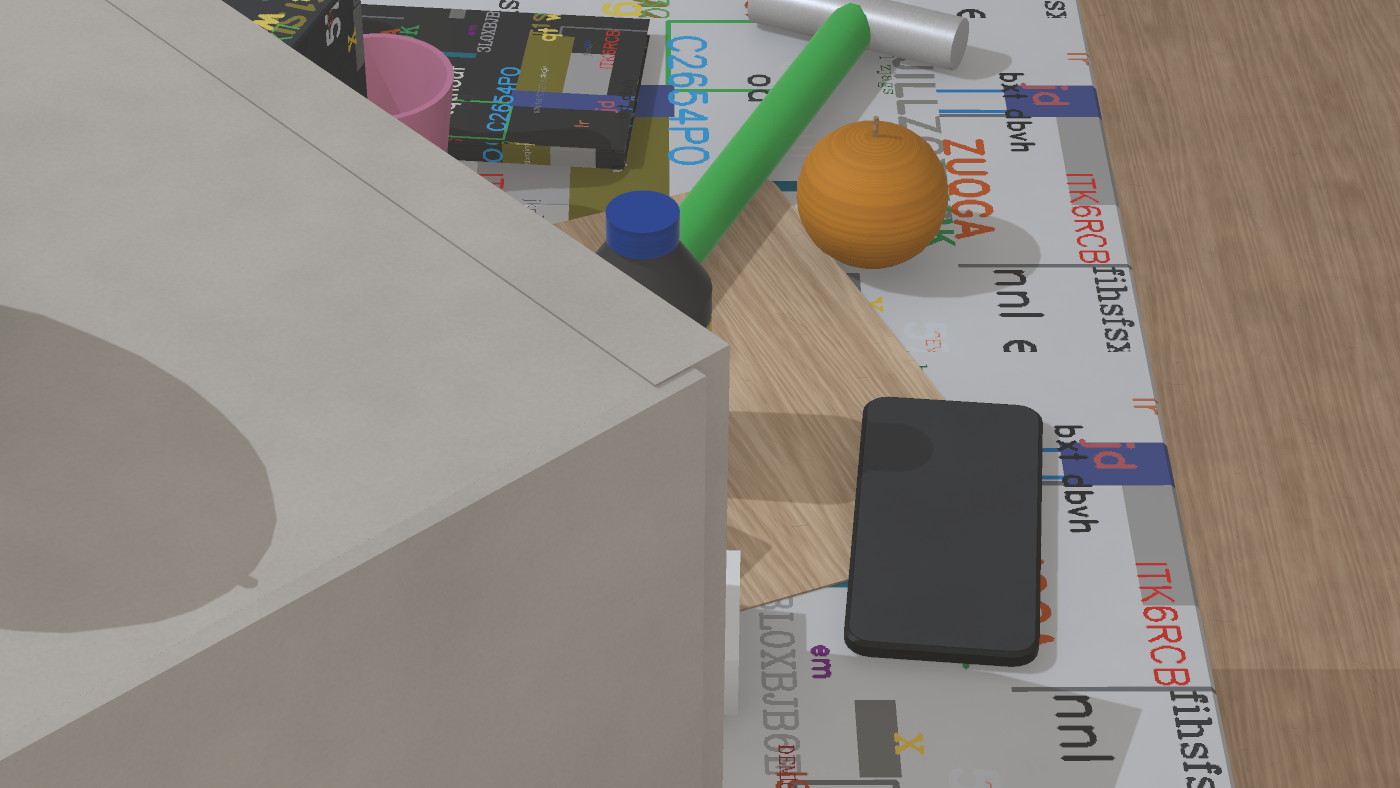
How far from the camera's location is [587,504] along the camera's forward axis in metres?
0.549

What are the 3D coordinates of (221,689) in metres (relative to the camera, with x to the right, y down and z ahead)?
(-0.076, 0.047, 0.506)

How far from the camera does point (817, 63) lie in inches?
61.12

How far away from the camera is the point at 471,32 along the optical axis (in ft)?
5.256

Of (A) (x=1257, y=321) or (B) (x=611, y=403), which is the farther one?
(A) (x=1257, y=321)

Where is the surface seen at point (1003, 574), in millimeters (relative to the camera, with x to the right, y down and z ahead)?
(123, 73, 1282)

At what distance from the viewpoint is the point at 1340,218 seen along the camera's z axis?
2.681 m

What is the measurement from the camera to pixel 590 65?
62.15 inches

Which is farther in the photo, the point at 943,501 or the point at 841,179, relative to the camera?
the point at 841,179

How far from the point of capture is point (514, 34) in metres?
1.601

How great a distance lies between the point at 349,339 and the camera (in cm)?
56.2

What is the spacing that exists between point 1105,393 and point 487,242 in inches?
32.88

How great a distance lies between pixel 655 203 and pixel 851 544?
161 mm

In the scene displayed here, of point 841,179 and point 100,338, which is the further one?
point 841,179

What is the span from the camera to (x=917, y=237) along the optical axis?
4.698 ft

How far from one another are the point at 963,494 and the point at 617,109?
1.068 feet

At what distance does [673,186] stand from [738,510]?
24.1 centimetres
